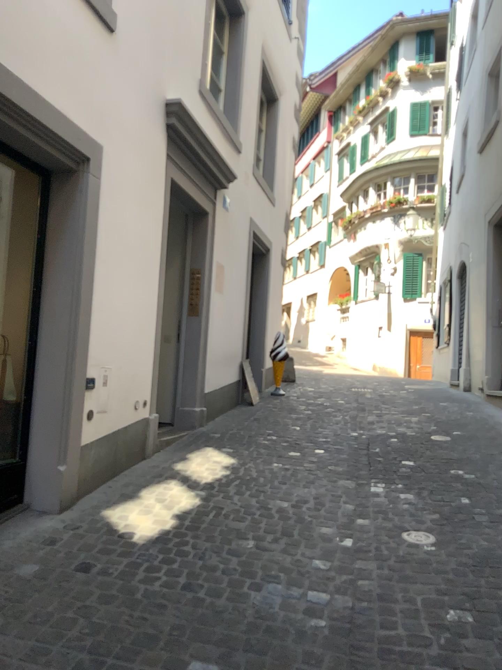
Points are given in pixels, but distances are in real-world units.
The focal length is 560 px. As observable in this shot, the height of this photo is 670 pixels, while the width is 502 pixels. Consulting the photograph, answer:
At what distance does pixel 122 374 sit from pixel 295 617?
7.49 ft

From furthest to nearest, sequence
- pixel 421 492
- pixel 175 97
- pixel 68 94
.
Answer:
pixel 175 97, pixel 421 492, pixel 68 94

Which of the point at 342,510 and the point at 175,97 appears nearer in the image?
the point at 342,510

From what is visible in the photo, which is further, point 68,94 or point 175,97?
point 175,97

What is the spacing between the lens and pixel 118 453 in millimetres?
4016

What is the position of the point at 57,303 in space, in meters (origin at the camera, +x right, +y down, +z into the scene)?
(-1.18, -0.18, 3.38)

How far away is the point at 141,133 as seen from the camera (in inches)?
165

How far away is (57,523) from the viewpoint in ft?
10.1

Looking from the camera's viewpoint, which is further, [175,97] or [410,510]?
[175,97]

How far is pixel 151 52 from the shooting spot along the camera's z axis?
4.26 meters

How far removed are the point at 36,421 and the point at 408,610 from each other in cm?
228

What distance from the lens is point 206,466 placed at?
14.2 feet

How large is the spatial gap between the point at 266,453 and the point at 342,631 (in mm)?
2588

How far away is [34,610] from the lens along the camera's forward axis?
7.41ft

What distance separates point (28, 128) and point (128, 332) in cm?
165

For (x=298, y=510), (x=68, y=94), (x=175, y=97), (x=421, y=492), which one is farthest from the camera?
(x=175, y=97)

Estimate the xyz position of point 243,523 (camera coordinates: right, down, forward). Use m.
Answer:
(-0.05, 1.11, 3.25)

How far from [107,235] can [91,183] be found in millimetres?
394

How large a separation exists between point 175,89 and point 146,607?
157 inches

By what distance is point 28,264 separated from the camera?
359 centimetres

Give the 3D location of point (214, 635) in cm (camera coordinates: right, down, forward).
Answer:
(-15, 117, 214)

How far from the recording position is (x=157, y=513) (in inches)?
130

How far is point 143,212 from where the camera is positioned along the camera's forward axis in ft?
14.2
